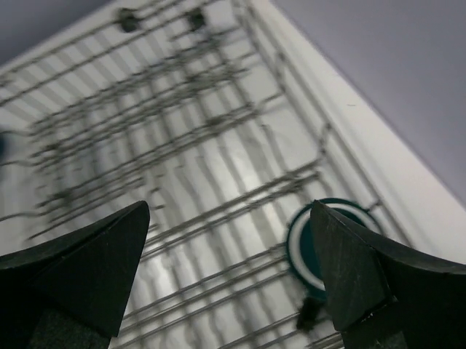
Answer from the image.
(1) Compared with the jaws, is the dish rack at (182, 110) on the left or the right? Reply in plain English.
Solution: For alignment with the dish rack at (182, 110), the direction of travel is left.
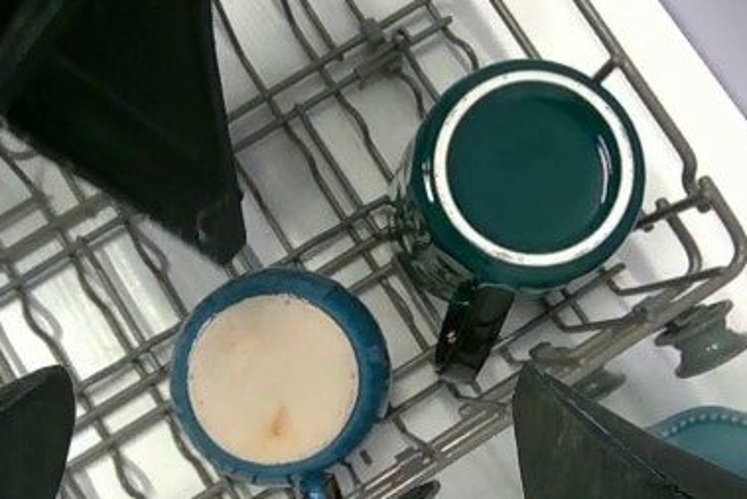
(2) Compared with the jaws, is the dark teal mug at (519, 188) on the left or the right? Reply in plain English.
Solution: For alignment with the dark teal mug at (519, 188), the direction of travel is right.
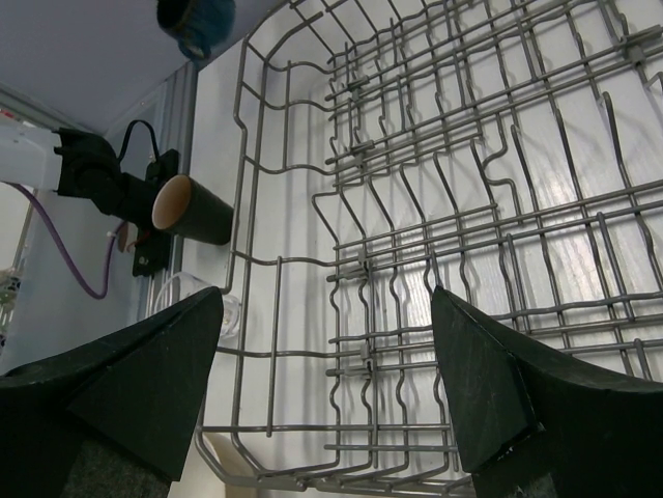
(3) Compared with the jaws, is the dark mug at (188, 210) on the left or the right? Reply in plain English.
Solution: For alignment with the dark mug at (188, 210), the direction of travel is left.
